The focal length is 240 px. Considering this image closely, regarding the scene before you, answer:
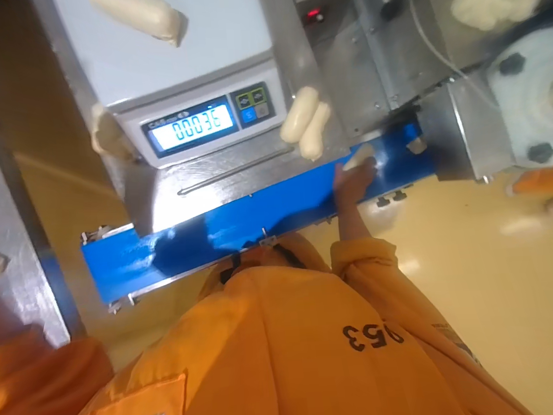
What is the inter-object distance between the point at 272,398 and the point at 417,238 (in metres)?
2.263

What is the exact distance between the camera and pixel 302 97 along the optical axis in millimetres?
402

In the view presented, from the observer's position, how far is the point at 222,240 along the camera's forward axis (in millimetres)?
631

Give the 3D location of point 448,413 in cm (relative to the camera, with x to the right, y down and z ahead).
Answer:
(11.6, 13.9, 16.2)

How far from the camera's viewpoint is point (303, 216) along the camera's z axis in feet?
2.131

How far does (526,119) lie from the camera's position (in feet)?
1.577

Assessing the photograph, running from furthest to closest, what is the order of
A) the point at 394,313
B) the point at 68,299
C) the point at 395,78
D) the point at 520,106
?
1. the point at 395,78
2. the point at 68,299
3. the point at 520,106
4. the point at 394,313

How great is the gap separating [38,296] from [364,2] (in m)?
1.029

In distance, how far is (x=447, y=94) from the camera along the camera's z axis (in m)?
0.469

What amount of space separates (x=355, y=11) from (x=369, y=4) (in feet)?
0.145

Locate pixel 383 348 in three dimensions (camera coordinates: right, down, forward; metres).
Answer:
(0.089, 0.117, 0.200)

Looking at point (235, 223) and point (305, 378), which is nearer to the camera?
point (305, 378)

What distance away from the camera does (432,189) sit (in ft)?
5.899

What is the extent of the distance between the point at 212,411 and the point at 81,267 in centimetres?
59.8

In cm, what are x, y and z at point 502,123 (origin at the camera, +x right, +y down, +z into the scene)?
(44.8, -16.7, 47.5)

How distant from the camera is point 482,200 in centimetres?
158.6

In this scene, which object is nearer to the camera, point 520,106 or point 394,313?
point 394,313

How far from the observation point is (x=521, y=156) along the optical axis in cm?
48.2

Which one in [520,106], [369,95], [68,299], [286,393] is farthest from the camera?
[369,95]

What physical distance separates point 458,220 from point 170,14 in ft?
7.006

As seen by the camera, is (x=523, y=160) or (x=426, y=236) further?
(x=426, y=236)

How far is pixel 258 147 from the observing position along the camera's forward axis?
1.389ft

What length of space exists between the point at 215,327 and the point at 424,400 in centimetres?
17.1
